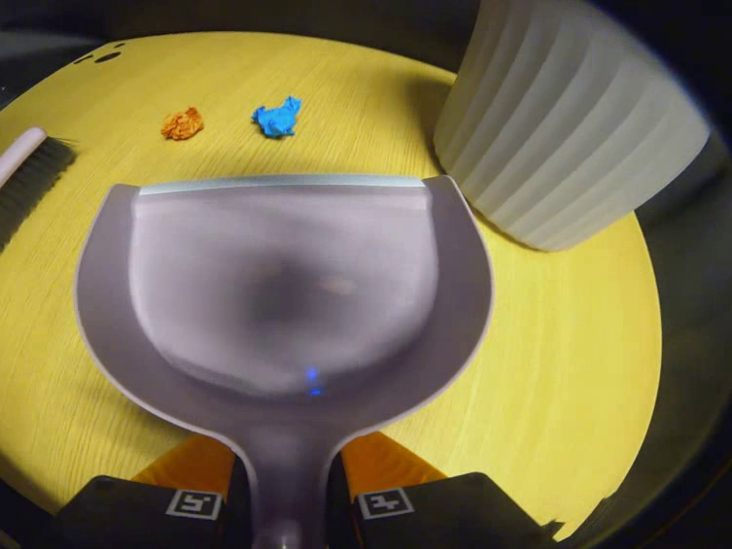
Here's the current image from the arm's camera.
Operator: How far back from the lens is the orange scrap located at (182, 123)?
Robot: Close to 0.20 m.
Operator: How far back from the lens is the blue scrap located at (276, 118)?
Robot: Close to 0.22 m.
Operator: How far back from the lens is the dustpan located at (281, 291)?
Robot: Close to 0.16 m.
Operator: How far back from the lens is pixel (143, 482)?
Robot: Close to 0.06 m.
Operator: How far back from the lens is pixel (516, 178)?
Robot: Close to 0.20 m.
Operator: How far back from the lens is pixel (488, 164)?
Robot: Close to 0.21 m.
